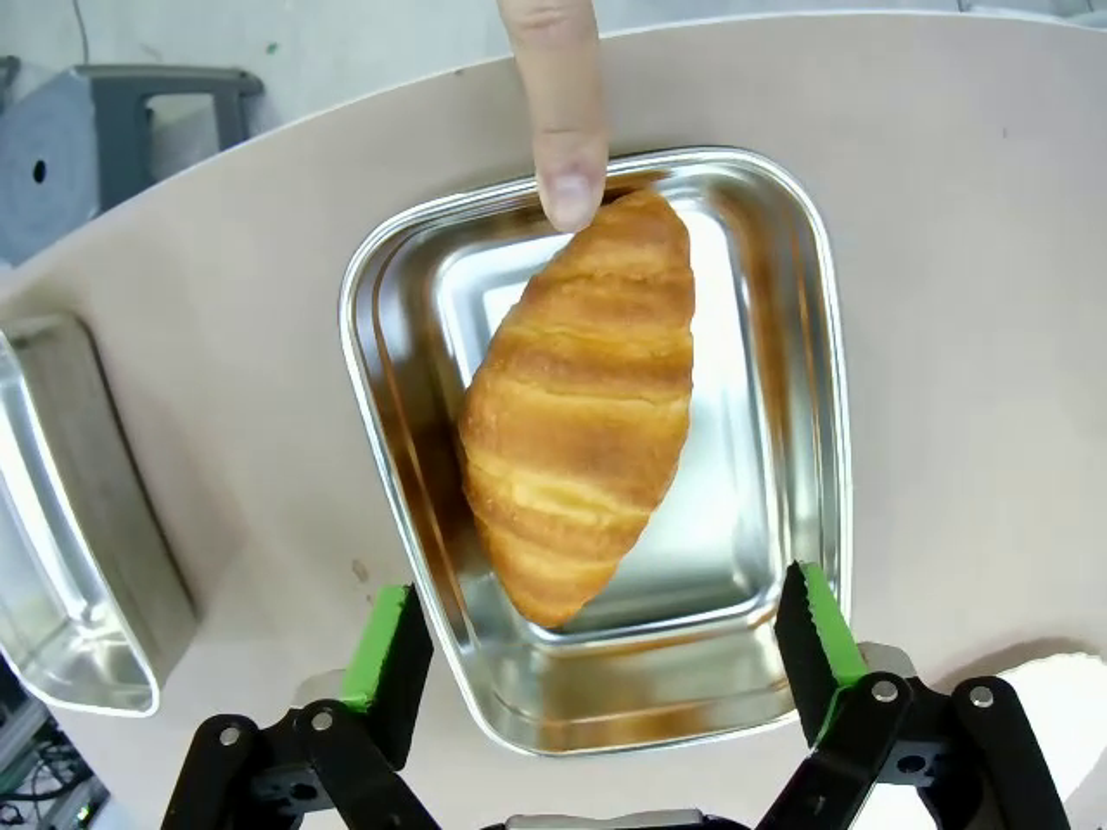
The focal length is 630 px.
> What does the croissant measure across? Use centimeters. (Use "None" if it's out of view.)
6.4 centimeters
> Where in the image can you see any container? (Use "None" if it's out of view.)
<817, 346>
